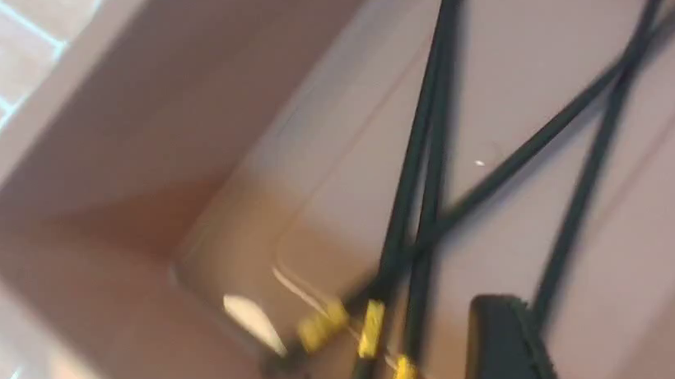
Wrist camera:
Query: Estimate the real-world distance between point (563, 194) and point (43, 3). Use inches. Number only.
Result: 11
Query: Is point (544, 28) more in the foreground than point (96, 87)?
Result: no
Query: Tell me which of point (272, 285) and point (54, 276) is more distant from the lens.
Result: point (272, 285)
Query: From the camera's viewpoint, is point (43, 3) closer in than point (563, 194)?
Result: no
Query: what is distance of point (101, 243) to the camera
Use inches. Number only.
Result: 11
